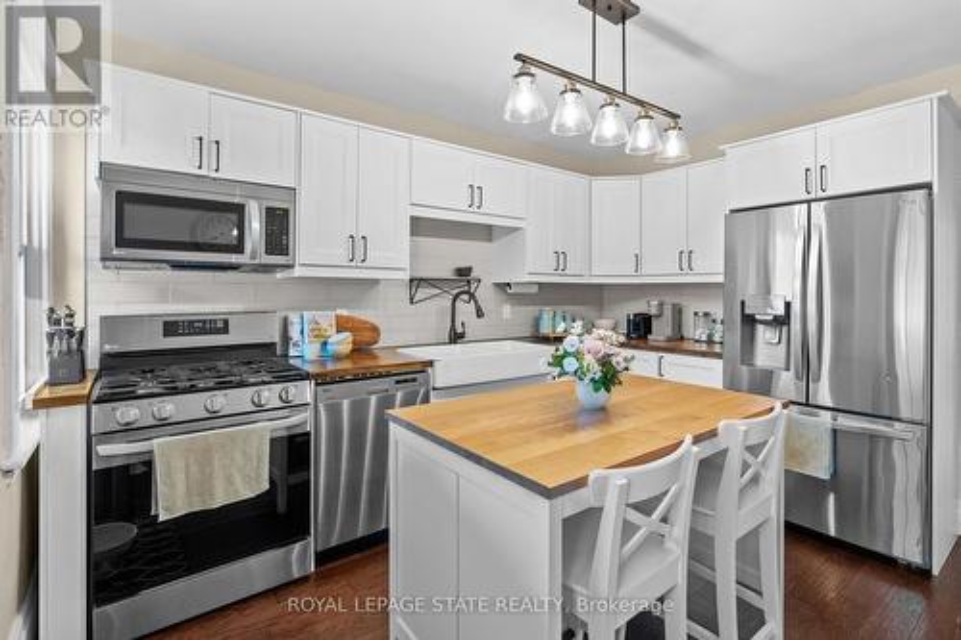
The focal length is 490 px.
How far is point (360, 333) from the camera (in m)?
3.10
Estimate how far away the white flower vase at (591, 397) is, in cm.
191.0
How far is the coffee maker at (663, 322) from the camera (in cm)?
408.2
